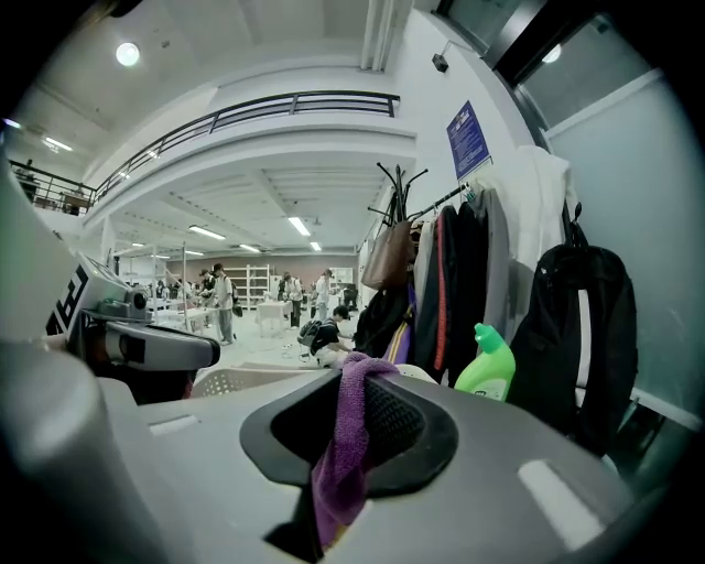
Relative to the camera, the point at [435, 327] sits at a depth of 58.2 centimeters.
Measured from the camera, the point at [228, 263] is 418.8 centimeters away.
When the point at [260, 159] and the point at [348, 375] are compared by camera distance, the farther is the point at [260, 159].
By my estimate, the point at [505, 273] is 37.1 centimeters from the camera.
The z-distance from the camera to the point at [436, 145] is 102.2 centimeters.
As the crow flies, the point at [373, 183] to the point at [260, 159] is 169.4 centimeters.
The distance from the point at [505, 273] to the point at [348, 375] is 51.6 centimeters.
The distance between the lens and the point at [373, 183] is 241.9 centimeters.
